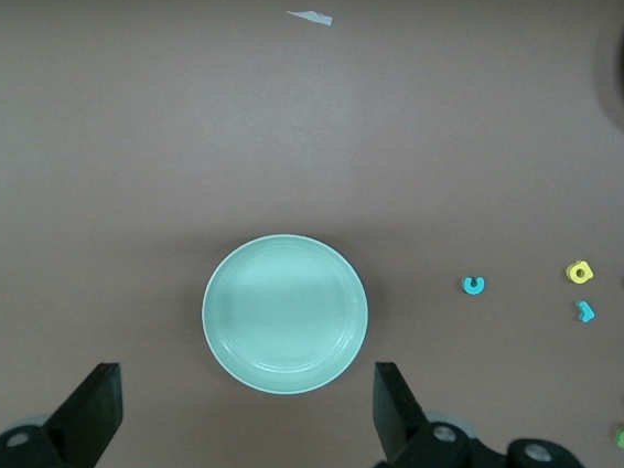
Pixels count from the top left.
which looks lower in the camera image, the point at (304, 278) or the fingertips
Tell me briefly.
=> The fingertips are lower in the camera image.
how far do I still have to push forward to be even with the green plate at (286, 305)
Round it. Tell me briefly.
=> Roughly 14 inches ahead of the tips.
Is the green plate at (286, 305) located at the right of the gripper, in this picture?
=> Yes
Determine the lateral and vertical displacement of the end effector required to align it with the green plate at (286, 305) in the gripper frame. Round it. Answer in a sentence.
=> Go 1 inch right and 3 inches down.
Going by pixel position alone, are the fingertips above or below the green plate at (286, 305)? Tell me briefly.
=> In the picture, the fingertips are below the green plate at (286, 305).
